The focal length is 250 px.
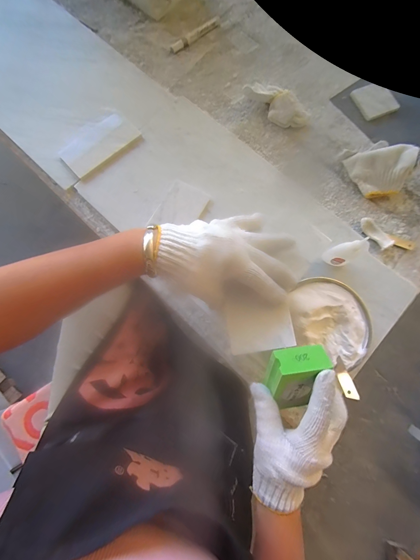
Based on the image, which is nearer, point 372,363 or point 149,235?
point 149,235

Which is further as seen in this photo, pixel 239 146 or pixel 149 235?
pixel 239 146

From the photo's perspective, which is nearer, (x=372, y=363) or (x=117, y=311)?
(x=117, y=311)

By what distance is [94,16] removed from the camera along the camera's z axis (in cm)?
58.7

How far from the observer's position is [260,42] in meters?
0.573

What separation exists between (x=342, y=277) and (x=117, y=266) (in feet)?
1.241

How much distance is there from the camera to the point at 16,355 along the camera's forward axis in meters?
1.140

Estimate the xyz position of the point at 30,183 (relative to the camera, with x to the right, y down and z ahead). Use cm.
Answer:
(-106.9, -57.3, 147.4)

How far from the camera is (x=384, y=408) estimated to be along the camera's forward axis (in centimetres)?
121.6

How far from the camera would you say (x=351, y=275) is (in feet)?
1.442

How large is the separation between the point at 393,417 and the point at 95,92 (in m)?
1.661

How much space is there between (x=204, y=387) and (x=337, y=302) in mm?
301

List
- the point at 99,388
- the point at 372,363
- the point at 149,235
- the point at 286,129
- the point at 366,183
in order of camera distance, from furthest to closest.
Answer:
the point at 372,363, the point at 286,129, the point at 366,183, the point at 99,388, the point at 149,235

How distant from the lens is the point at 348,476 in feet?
3.951

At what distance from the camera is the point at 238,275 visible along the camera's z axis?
0.881 feet

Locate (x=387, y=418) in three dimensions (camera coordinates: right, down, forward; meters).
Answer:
(0.852, 0.663, 1.186)

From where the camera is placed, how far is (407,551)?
975 millimetres

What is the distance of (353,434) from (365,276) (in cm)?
122.2

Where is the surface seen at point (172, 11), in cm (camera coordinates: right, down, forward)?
(-8.9, -63.5, 58.5)

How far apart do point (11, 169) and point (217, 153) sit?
151.8cm

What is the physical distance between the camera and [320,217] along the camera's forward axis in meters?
0.472

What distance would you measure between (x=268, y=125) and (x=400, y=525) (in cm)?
158.7

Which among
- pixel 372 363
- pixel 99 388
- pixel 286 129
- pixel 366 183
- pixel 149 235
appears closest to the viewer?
pixel 149 235
